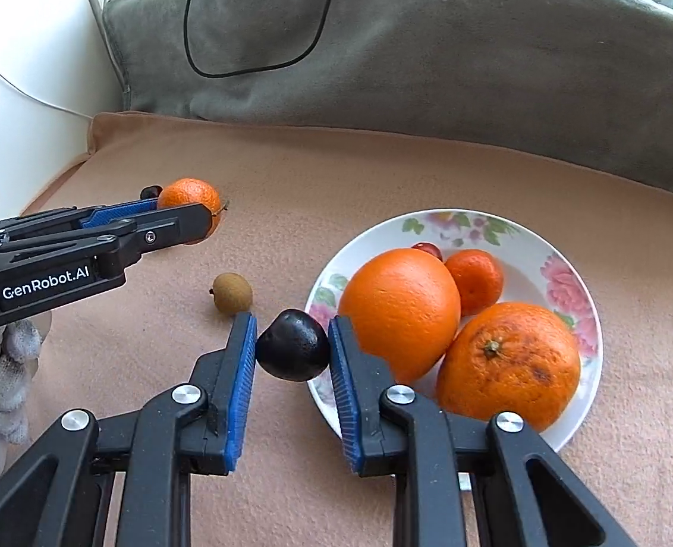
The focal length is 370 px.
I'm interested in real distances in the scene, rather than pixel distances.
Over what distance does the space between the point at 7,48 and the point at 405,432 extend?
1.730ft

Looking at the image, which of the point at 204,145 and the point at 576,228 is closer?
the point at 576,228

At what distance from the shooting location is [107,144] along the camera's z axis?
0.424m

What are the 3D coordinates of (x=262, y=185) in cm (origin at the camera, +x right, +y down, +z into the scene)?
(-7.0, -8.4, 33.6)

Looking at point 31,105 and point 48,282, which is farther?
point 31,105

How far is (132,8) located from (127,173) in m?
0.221

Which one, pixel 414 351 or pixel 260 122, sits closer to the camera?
pixel 414 351

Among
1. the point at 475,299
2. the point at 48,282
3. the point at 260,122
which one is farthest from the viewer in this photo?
the point at 260,122

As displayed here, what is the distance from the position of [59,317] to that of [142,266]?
9.2 cm

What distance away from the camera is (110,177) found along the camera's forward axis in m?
0.378

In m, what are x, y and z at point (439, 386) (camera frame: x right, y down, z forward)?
(0.052, 0.057, 0.173)

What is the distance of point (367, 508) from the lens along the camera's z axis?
16.0 centimetres

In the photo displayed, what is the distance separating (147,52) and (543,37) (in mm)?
453

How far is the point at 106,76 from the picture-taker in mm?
402

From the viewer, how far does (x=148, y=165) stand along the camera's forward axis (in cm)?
38.3

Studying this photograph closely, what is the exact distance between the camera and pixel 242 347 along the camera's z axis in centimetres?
10.1

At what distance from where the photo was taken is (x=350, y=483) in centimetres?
17.0

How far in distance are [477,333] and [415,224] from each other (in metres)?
0.106

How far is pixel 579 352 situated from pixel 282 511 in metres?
0.186

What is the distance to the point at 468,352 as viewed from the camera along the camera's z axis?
16.2 cm

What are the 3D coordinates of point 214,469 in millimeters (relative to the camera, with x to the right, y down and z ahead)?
(-24, 42, 66)

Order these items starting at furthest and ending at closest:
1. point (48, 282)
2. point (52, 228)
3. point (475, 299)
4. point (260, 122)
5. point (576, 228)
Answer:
point (260, 122) > point (576, 228) > point (475, 299) > point (52, 228) > point (48, 282)

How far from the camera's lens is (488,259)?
20.7cm
